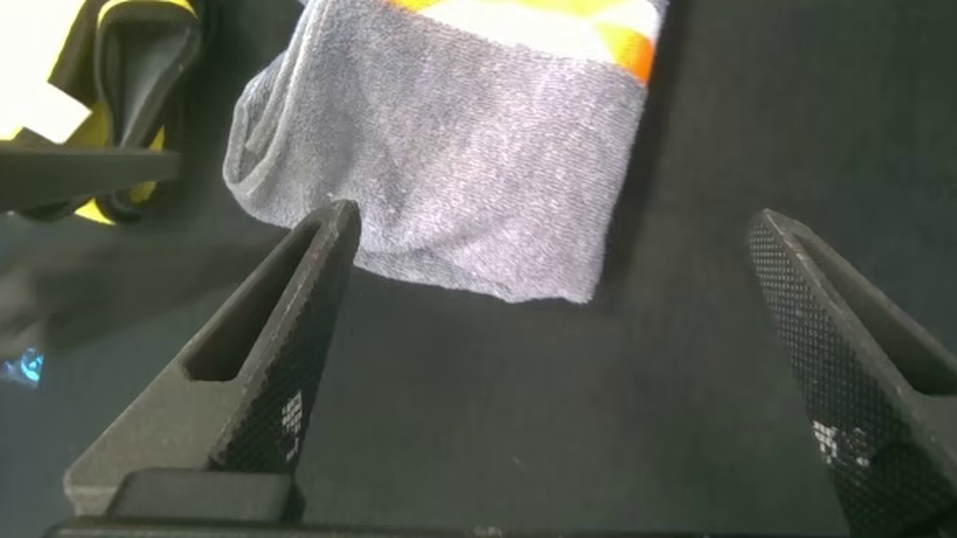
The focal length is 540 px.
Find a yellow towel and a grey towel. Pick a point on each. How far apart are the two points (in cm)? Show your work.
Yellow towel: pixel (51, 43), depth ≈ 27.9 cm
Grey towel: pixel (477, 141), depth ≈ 24.5 cm
Difference across the image ≈ 23.4 cm
Depth difference = 27.9 − 24.5 = 3.4 cm
Straight-line distance = √(difference across the image² + depth difference²) = √(23.4² + 3.4²) = 23.6 cm
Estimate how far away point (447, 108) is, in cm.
24.7
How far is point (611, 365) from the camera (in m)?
0.264
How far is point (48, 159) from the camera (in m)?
0.214
